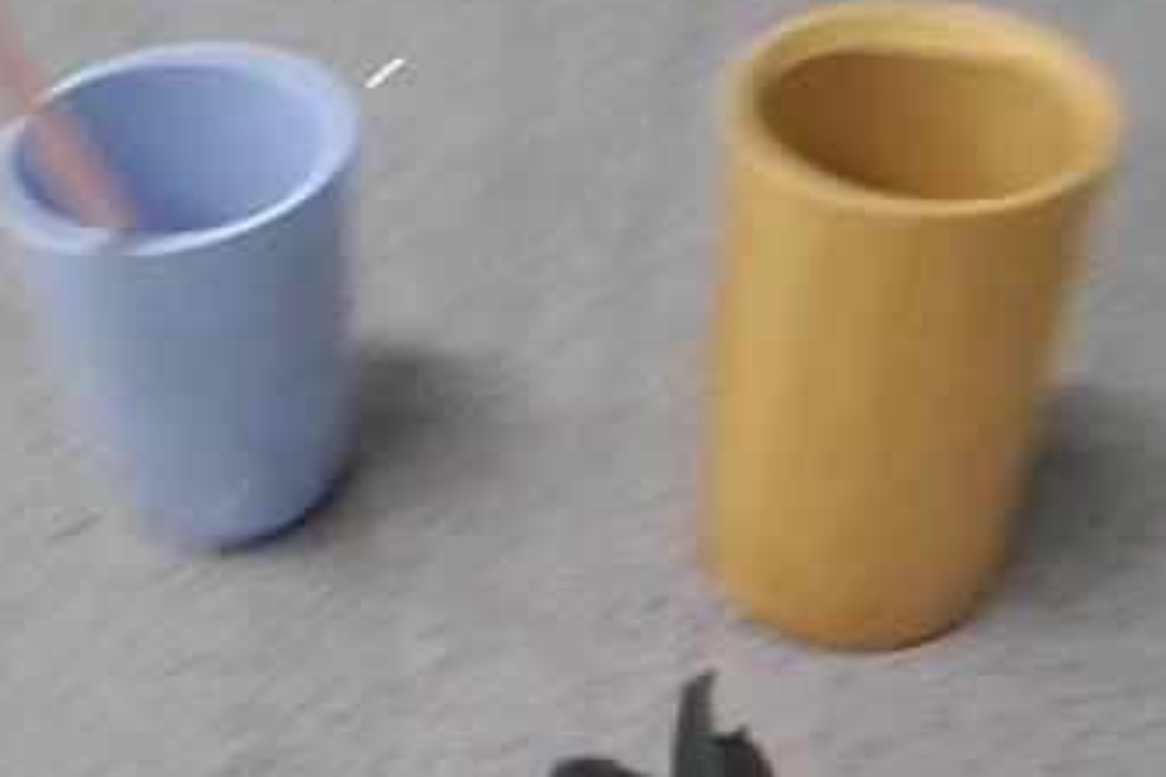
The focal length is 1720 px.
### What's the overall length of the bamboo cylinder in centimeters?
15.0

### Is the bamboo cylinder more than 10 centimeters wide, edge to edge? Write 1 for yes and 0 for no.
0

